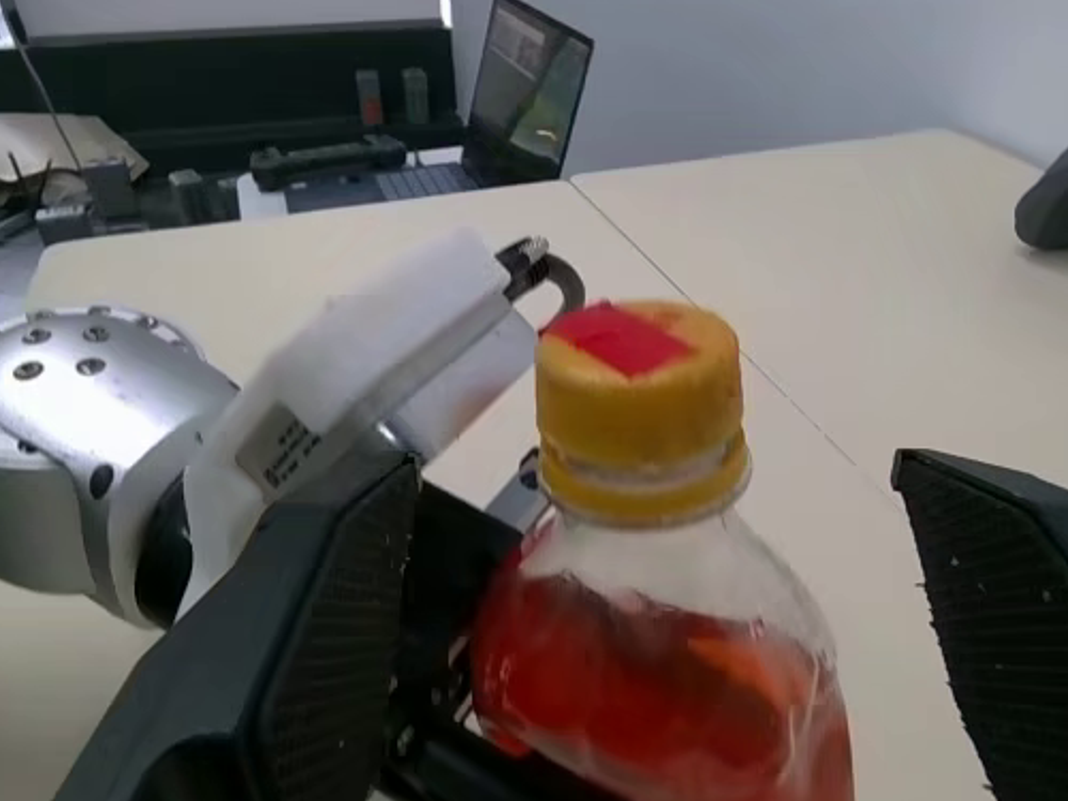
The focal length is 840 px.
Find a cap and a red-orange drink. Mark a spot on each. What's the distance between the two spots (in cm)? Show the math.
Cap: at (633, 404), depth: about 10.0 cm
Red-orange drink: at (671, 742), depth: about 12.0 cm
Difference in the image plane: about 4.9 cm
Depth difference = 12.0 - 10.0 = 2.0 cm
Total distance = sqrt(difference in the image plane^2 + depth difference^2) = sqrt(4.9^2 + 2.0^2) = 5.3 cm
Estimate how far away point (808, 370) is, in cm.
43.7
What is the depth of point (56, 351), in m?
0.190
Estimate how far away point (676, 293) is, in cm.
51.0
